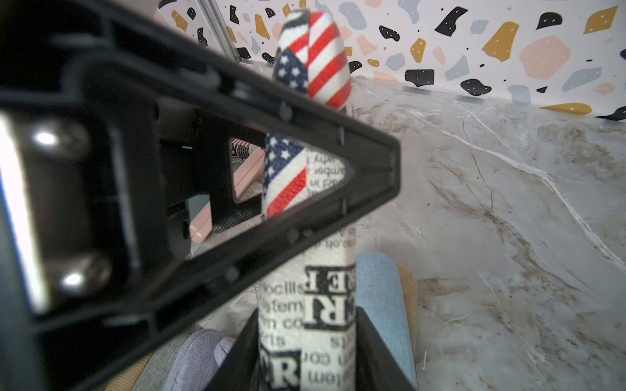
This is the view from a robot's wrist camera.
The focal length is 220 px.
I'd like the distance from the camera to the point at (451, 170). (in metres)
0.336 m, roughly.
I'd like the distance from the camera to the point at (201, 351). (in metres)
0.238 m, roughly.
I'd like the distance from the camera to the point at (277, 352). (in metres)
0.059 m, roughly.
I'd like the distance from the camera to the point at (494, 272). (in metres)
0.262 m, roughly.
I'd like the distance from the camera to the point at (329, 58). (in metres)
0.070 m, roughly.
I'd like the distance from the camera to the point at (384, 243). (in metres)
0.304 m, roughly.
